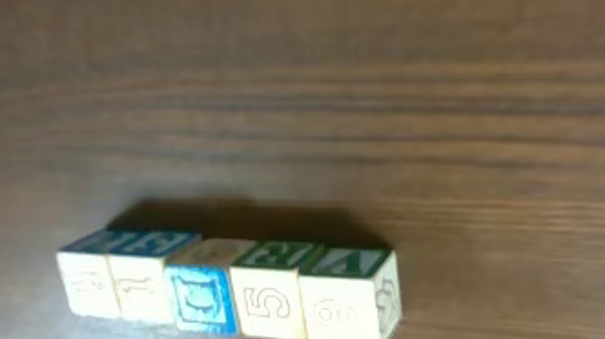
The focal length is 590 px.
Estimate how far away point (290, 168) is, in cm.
24.1
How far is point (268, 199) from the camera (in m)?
0.25
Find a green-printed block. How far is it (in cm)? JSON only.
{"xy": [343, 263], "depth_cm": 22.7}
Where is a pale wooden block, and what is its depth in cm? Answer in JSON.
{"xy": [141, 256], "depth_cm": 24.5}
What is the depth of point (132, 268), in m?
0.25
